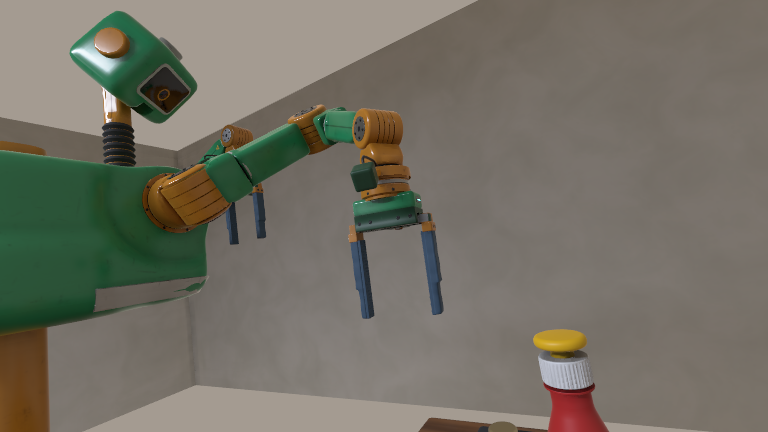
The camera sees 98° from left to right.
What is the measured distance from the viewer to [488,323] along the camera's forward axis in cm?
220.8

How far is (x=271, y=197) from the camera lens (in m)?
3.245

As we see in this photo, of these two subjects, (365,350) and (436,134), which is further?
(365,350)

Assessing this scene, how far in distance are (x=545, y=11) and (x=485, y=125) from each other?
0.753 metres

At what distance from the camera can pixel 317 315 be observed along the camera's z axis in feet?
9.583

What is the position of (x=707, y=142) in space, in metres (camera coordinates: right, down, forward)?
(1.625, -0.369, 1.704)

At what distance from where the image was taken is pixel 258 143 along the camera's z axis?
1.733 ft

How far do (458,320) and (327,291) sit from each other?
1.139 m

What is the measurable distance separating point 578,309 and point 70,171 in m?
2.239

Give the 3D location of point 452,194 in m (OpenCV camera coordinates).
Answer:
(0.476, -0.149, 2.355)

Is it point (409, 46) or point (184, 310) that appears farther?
point (184, 310)

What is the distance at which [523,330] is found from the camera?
2102 millimetres

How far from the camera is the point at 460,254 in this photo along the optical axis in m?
2.314

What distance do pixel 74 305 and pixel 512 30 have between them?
2.516m

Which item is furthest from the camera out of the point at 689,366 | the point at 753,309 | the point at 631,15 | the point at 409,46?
the point at 409,46

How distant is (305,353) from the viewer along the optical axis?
117.14 inches

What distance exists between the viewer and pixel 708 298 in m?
1.685

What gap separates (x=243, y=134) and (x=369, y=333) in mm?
2198

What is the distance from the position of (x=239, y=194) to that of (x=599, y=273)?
2039mm

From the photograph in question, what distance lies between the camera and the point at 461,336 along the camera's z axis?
2.294 m

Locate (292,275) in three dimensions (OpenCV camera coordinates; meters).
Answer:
(-0.831, 0.540, 3.080)

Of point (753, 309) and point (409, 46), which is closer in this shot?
point (753, 309)

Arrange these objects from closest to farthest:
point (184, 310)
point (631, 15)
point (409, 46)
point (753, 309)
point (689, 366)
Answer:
1. point (753, 309)
2. point (689, 366)
3. point (631, 15)
4. point (409, 46)
5. point (184, 310)
